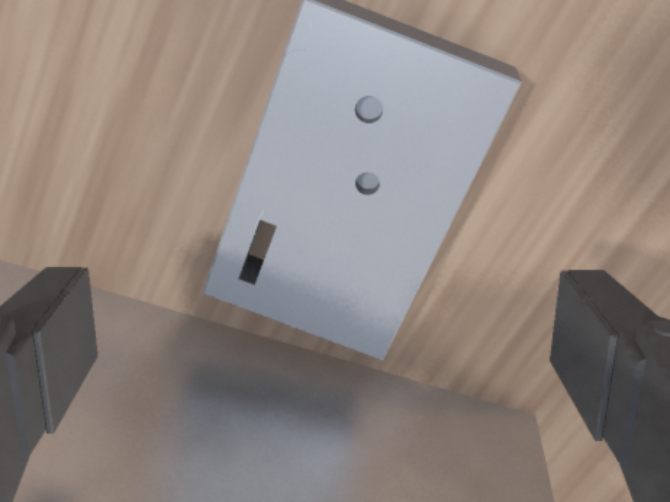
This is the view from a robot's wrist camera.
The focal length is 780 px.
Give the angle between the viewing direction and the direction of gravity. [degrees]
27
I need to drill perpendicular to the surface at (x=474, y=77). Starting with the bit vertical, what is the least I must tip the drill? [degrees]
0
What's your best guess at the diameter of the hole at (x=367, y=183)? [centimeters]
0.5
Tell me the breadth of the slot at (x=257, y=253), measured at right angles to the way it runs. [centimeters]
0.4
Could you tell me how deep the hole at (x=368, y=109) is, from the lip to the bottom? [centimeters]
0.3
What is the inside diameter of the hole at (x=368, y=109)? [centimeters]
0.6
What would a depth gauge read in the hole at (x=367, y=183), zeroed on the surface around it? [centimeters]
0.4
